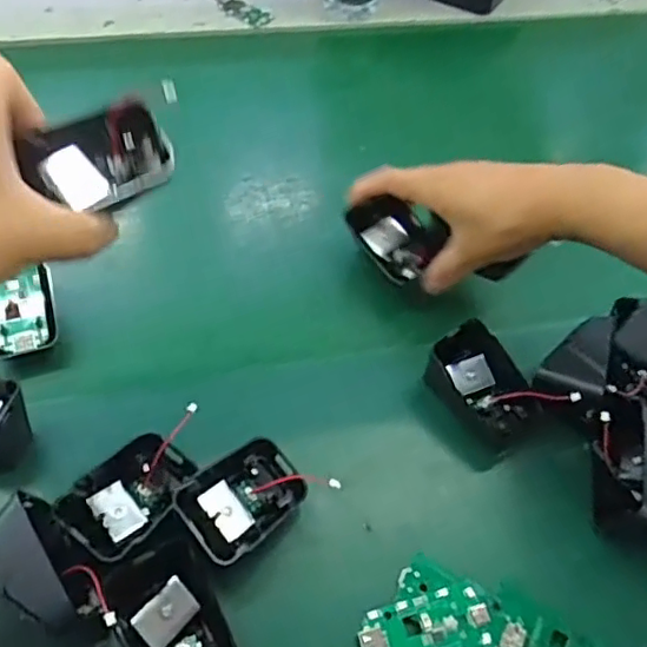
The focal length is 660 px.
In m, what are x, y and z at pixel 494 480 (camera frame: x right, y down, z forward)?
(0.098, 0.089, 0.396)

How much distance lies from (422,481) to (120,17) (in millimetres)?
557

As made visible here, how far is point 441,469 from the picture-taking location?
15.94 inches

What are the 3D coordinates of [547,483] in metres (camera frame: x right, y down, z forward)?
(0.129, 0.091, 0.398)

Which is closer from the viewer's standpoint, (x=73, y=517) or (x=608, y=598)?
(x=73, y=517)

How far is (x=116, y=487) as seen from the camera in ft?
1.162

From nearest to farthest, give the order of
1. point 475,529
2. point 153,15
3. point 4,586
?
point 4,586, point 475,529, point 153,15

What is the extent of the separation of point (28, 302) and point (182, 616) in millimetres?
210

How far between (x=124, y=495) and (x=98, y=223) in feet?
0.526

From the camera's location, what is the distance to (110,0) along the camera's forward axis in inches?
26.73

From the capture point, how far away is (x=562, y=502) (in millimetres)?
394

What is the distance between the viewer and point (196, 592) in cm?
32.9

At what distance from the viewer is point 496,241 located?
1.341ft

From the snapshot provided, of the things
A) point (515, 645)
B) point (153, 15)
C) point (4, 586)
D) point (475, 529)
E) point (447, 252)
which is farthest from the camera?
point (153, 15)

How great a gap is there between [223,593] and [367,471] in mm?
108

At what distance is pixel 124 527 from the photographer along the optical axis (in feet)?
1.119

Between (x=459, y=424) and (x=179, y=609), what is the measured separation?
0.187 metres

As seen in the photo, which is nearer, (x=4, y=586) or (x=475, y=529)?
(x=4, y=586)

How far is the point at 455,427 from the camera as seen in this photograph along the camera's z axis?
0.411 metres

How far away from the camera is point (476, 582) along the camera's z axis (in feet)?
1.180

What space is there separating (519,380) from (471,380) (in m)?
0.028

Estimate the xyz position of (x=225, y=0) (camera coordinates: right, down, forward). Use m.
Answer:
(-0.106, -0.350, 0.686)

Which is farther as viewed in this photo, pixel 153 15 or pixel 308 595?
pixel 153 15
